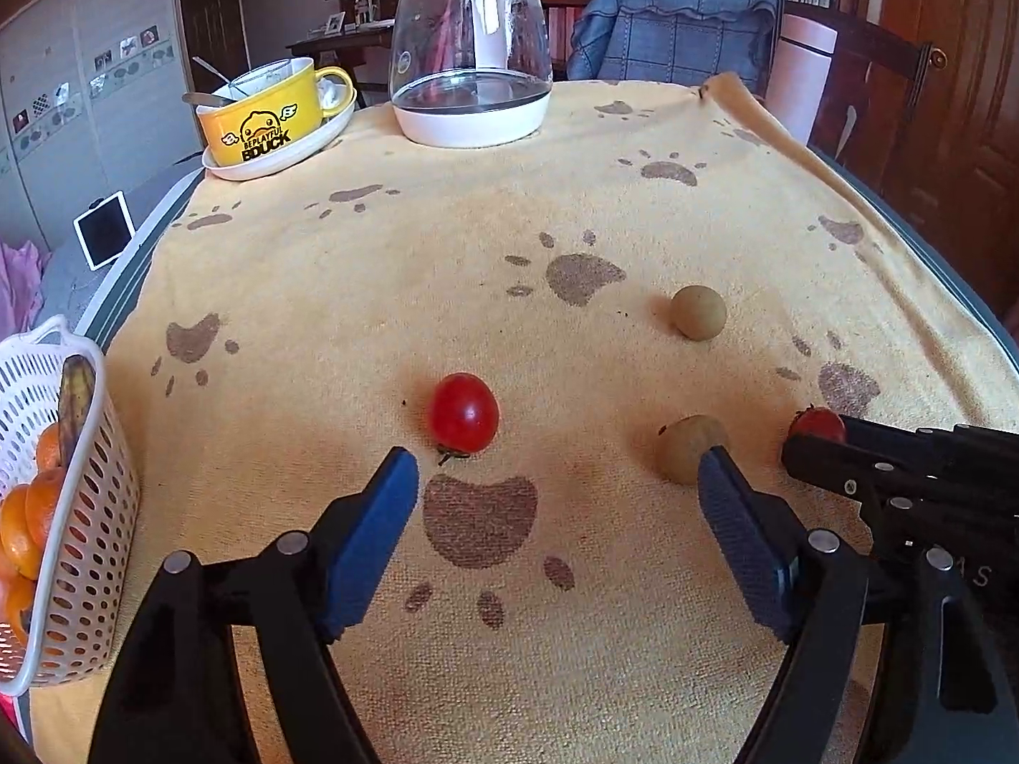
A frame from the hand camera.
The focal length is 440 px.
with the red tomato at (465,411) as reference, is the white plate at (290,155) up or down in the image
up

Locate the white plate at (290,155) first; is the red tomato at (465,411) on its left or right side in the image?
right

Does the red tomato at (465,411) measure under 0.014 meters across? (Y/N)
N

